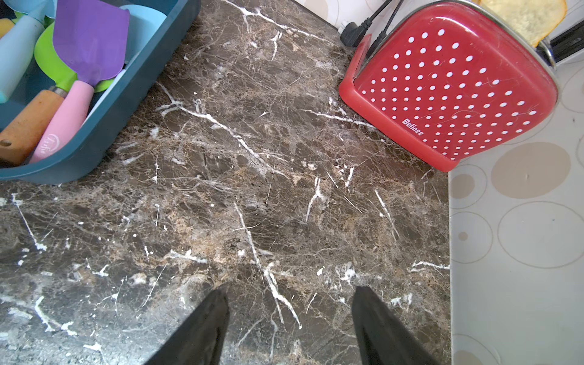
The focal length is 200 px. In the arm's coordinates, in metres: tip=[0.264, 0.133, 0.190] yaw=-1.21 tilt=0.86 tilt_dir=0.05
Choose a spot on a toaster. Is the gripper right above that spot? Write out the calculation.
Toaster: at (458, 88)
Spot straight below the gripper: (244, 273)
Offset right in the picture ≈ 0.257 m
Offset up in the picture ≈ 0.229 m
Picture right, in the arm's axes = (cos(yaw), sin(yaw)) = (cos(-1.21), sin(-1.21)) = (0.353, -0.936)
Picture up, in the arm's axes = (-sin(yaw), cos(yaw)) = (0.936, 0.353)
Move = offset right * picture right + offset up * picture up = 0.257 * (0.353, -0.936) + 0.229 * (0.936, 0.353) = (0.305, -0.160) m
Goal = tip + move = (0.264, 0.133) + (0.305, -0.160) = (0.569, -0.027) m
Length of the move = sqrt(0.305^2 + (-0.160)^2) = 0.344 m
Lined up (within 0.02 m)? 0.344 >= 0.02, so no
